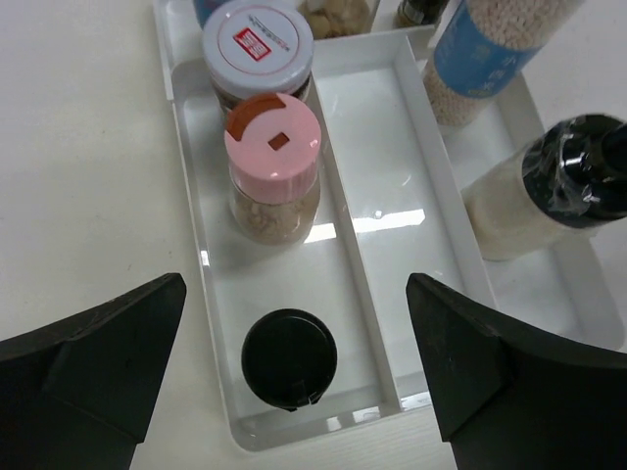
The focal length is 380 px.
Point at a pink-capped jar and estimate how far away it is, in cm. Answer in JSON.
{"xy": [272, 134], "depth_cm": 18.0}
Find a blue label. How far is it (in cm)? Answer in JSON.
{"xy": [475, 68], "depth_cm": 24.8}
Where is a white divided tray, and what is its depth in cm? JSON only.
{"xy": [390, 219], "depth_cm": 29.2}
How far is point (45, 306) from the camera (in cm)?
25.8
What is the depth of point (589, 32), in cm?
35.7
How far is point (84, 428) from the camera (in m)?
0.087
